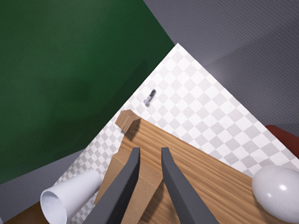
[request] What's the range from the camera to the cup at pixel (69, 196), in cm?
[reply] Approx. 25.6 centimetres
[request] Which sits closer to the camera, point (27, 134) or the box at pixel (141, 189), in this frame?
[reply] The box at pixel (141, 189)
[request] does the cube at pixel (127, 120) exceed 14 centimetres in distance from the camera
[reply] Yes
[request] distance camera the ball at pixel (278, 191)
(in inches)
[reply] Approx. 6.0 inches
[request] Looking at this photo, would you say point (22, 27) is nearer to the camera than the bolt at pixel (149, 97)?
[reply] Yes
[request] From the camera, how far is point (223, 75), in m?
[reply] Approx. 0.998 metres
